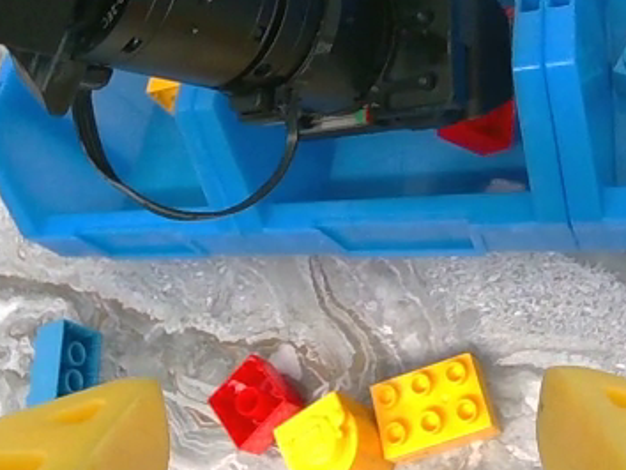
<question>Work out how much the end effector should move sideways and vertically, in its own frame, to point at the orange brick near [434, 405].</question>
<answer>38 mm right, then 152 mm down</answer>
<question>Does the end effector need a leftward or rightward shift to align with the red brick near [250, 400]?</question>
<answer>left</answer>
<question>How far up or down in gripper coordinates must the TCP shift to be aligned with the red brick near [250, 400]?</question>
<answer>179 mm down</answer>
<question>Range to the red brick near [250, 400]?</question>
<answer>328 mm</answer>
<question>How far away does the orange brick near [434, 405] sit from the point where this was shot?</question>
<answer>291 mm</answer>
